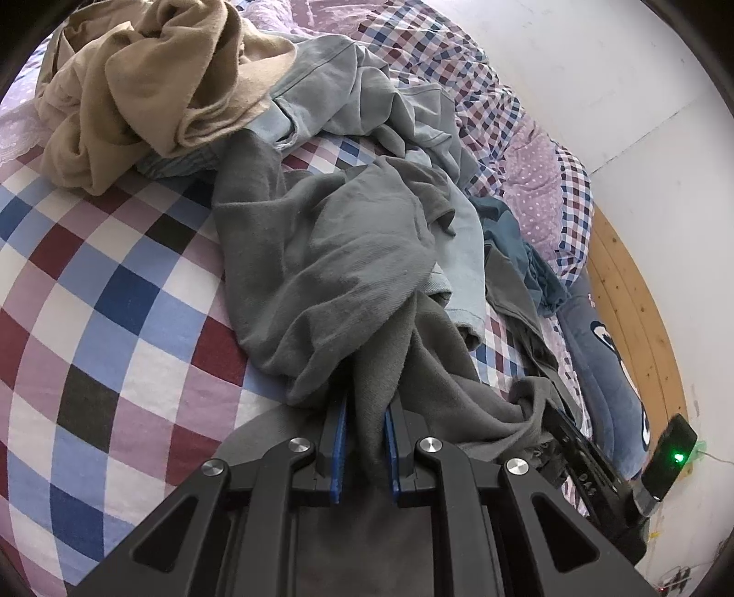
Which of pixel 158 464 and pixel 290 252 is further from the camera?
pixel 290 252

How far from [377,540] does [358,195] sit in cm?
19.8

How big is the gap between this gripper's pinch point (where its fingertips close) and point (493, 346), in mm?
244

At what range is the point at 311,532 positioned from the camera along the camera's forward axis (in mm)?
92

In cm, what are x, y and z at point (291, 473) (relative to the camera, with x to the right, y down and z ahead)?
(-1.9, 4.2, 6.8)

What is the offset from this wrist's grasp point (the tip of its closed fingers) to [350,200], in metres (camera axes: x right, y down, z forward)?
(-0.007, -0.110, 0.038)

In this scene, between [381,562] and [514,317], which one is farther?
[514,317]

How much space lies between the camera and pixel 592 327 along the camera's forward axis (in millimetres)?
681

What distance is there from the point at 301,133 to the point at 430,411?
23.3cm

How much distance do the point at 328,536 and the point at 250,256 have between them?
0.431 feet

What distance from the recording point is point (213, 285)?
122 mm

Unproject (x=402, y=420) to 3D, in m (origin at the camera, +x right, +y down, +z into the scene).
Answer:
(0.014, 0.035, 0.092)

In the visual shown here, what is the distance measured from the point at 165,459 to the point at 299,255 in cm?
11.4

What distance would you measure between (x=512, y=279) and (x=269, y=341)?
0.37 metres

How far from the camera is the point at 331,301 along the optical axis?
0.11 meters

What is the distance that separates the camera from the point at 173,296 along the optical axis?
0.10 m

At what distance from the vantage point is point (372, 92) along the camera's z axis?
279 millimetres

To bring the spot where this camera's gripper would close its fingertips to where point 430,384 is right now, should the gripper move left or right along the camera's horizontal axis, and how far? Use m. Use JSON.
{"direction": "right", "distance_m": 0.032}

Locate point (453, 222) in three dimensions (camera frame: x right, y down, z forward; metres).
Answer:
(0.126, -0.132, 0.357)

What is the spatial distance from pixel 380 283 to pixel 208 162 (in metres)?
0.13

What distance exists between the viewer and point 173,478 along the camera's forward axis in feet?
0.25

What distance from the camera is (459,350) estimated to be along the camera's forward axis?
149mm

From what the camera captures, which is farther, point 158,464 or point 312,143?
point 312,143

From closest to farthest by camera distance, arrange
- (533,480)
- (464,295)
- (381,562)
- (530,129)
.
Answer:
(533,480) → (381,562) → (464,295) → (530,129)

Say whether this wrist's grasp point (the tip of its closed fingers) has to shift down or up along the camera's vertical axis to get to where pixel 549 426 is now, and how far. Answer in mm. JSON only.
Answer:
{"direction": "down", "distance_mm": 71}

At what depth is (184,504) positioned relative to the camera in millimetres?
50

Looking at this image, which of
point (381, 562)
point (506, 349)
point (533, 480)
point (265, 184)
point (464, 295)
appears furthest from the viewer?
point (506, 349)
